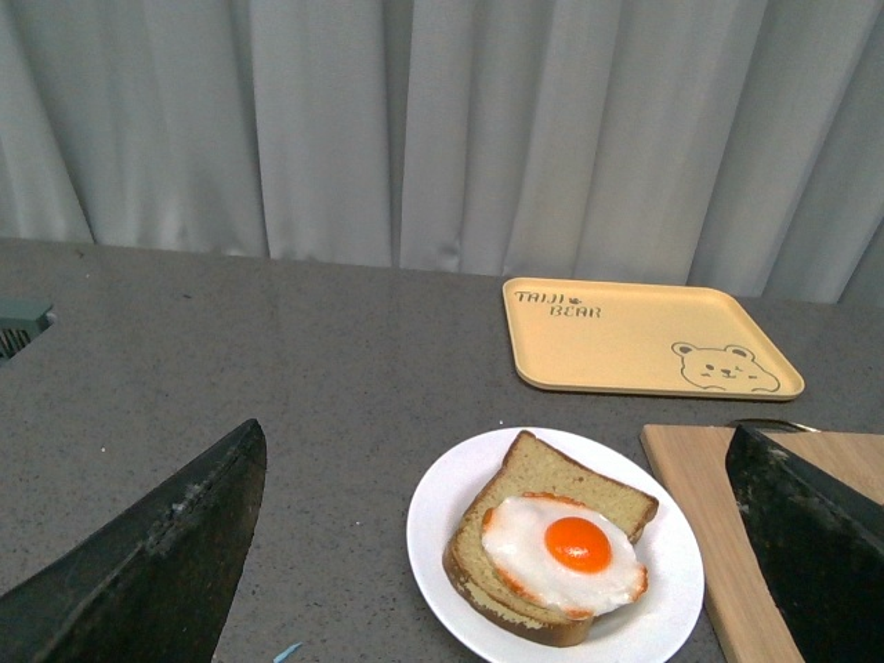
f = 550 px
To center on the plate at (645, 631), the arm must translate right.
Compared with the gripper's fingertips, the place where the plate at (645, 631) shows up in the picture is lower.
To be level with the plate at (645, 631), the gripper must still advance 11.9 cm.
